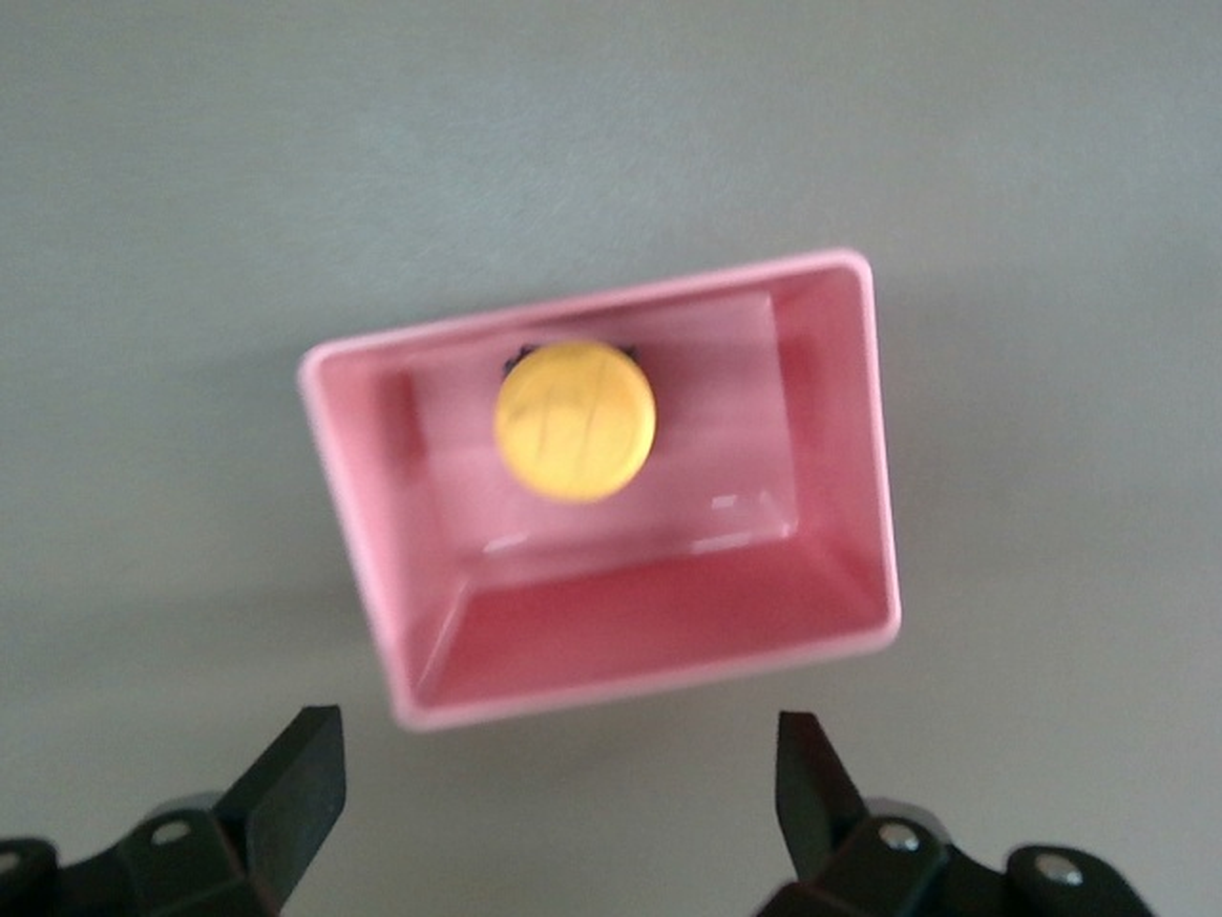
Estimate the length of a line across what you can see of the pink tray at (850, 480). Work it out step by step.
Real size ≈ 14.6 cm
Edge pixels: (348, 543), (885, 445)
Size in the image = √((885 − 348)² + (543 − 445)²) = 546 px
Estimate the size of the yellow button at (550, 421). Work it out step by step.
Real size ≈ 3.9 cm
Edge pixels: (493, 421), (655, 421)
Size in the image = 655 − 493 = 162 px
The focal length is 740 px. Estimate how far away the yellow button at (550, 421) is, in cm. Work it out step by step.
Depth = focal length × real size / size in the image = 740 × 3.9 / 162 = 17.8 cm
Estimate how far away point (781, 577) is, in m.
0.254
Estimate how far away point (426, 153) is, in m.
0.236
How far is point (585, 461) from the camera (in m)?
0.178
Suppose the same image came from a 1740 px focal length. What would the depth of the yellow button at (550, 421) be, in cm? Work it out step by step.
Depth = focal length × real size / size in the image = 1740 × 3.9 / 162 = 41.9 cm
